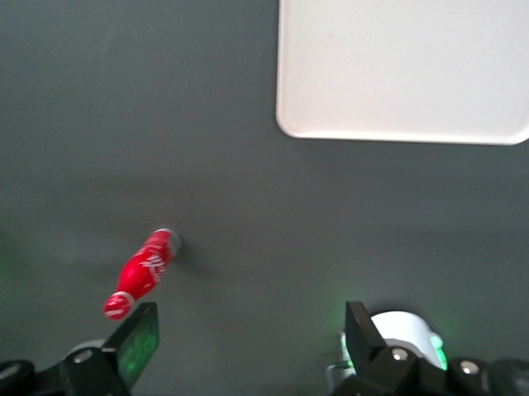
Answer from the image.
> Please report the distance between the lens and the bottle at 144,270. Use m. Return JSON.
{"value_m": 0.450}
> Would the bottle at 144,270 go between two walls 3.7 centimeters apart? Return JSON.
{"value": false}
